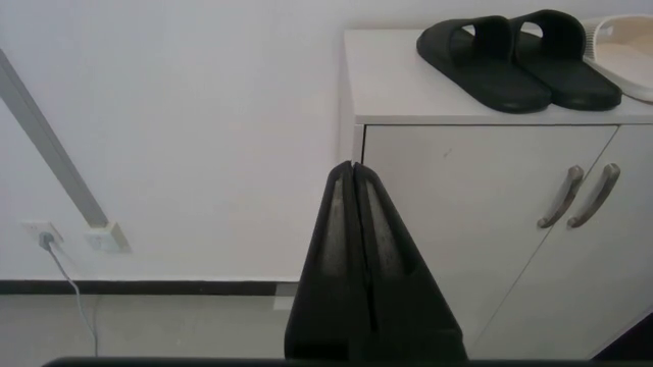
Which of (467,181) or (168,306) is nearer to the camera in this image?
(467,181)

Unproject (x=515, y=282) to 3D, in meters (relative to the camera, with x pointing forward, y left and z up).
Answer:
(0.537, -0.318, -0.156)

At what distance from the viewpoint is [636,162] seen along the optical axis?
0.377 m

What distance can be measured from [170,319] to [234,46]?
2.751ft

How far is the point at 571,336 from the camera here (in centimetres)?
68.3

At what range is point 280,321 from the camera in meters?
0.992

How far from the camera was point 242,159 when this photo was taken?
732mm

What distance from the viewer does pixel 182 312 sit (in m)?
1.025

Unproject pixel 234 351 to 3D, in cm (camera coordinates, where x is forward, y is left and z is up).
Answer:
(92.6, 24.7, -45.9)

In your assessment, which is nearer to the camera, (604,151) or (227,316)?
(604,151)

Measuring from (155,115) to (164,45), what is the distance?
0.484 feet

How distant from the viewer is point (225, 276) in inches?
40.23

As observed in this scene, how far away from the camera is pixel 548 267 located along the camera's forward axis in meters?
0.510

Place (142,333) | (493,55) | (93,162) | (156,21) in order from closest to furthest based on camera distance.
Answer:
(493,55) → (156,21) → (93,162) → (142,333)

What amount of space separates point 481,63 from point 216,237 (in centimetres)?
75.2

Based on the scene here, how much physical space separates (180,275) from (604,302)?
1040mm

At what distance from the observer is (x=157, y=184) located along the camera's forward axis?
775mm

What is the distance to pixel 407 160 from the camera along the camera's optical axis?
0.358m

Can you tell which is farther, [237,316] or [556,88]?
[237,316]

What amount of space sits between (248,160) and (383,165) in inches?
17.31

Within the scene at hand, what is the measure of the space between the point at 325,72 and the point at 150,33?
1.012 ft

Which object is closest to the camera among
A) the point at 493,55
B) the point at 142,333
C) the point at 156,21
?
the point at 493,55

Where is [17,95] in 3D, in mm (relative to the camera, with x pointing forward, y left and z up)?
(623, 575, 175)
